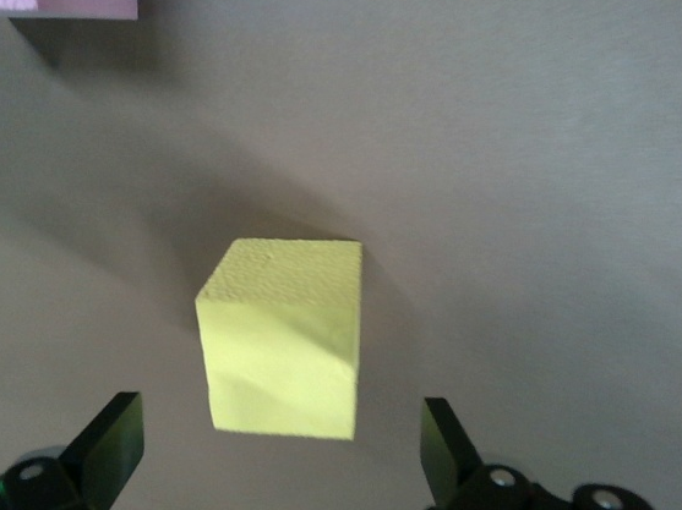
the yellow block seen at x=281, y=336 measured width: 59 mm
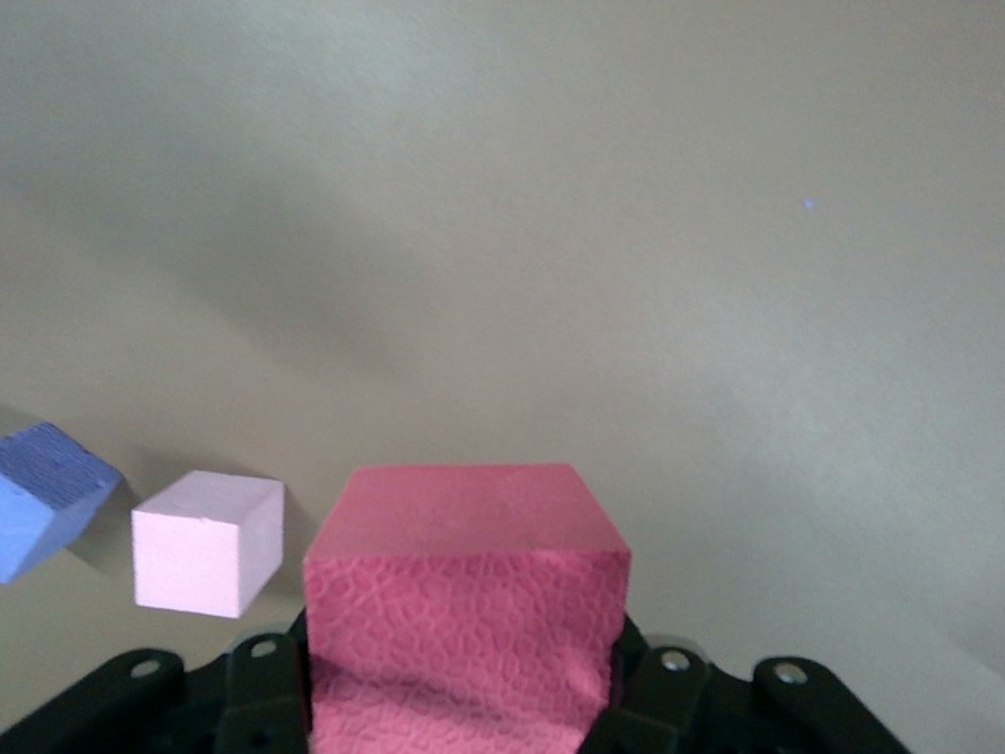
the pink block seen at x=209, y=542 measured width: 91 mm
